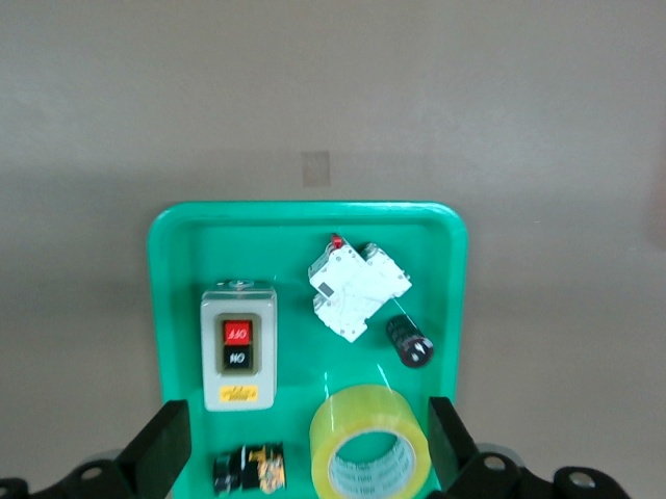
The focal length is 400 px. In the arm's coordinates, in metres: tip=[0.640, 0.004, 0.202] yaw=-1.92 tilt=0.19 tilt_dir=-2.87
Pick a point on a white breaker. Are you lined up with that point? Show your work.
White breaker: at (355, 283)
Where the gripper would land: (298, 268)
Offset right in the image ≈ 0.047 m
Offset up in the image ≈ -0.005 m
Image right, in the arm's axes = (cos(yaw), sin(yaw)) = (cos(-1.92), sin(-1.92)) = (-0.342, -0.940)
Image up, in the arm's axes = (-sin(yaw), cos(yaw)) = (0.940, -0.342)
Move = offset right · image right + offset up · image up = 0.047 · (-0.342, -0.940) + (-0.005) · (0.940, -0.342) = (-0.021, -0.042) m
Goal = tip + move = (0.640, 0.004) + (-0.021, -0.042) = (0.619, -0.038) m
Distance to move = √((-0.021)² + (-0.042)²) = 0.047 m
Lined up (within 0.02 m)? 0.047 ≥ 0.02, so no
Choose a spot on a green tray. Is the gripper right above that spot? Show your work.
Green tray: at (202, 243)
Where the gripper would land: (298, 268)
Offset right in the image ≈ -0.081 m
Offset up in the image ≈ 0.027 m
Image right, in the arm's axes = (cos(yaw), sin(yaw)) = (cos(-1.92), sin(-1.92)) = (-0.342, -0.940)
Image up, in the arm's axes = (-sin(yaw), cos(yaw)) = (0.940, -0.342)
Move = offset right · image right + offset up · image up = -0.081 · (-0.342, -0.940) + 0.027 · (0.940, -0.342) = (0.053, 0.067) m
Goal = tip + move = (0.640, 0.004) + (0.053, 0.067) = (0.693, 0.071) m
Distance to move = √(0.053² + 0.067²) = 0.085 m
Lined up (within 0.02 m)? 0.085 ≥ 0.02, so no
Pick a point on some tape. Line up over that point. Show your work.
Tape: at (361, 410)
Where the gripper would land: (298, 268)
Offset right in the image ≈ 0.051 m
Offset up in the image ≈ -0.128 m
Image right, in the arm's axes = (cos(yaw), sin(yaw)) = (cos(-1.92), sin(-1.92)) = (-0.342, -0.940)
Image up, in the arm's axes = (-sin(yaw), cos(yaw)) = (0.940, -0.342)
Move = offset right · image right + offset up · image up = 0.051 · (-0.342, -0.940) + (-0.128) · (0.940, -0.342) = (-0.138, -0.004) m
Goal = tip + move = (0.640, 0.004) + (-0.138, -0.004) = (0.502, 0.000) m
Distance to move = √((-0.138)² + (-0.004)²) = 0.138 m
Lined up before moving (within 0.02 m)? 0.138 ≥ 0.02, so no
